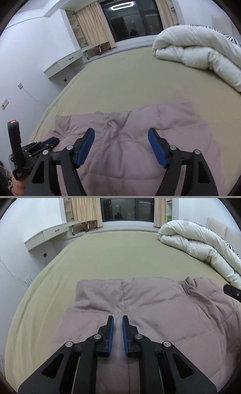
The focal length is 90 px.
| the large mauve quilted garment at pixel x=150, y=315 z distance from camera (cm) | 15 |
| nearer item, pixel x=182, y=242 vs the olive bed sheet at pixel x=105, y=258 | olive bed sheet at pixel x=105, y=258 |
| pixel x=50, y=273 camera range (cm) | 35 |
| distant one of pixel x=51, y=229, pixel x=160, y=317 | pixel x=51, y=229 |
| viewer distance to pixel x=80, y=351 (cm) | 7 |
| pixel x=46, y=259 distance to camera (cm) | 151 |
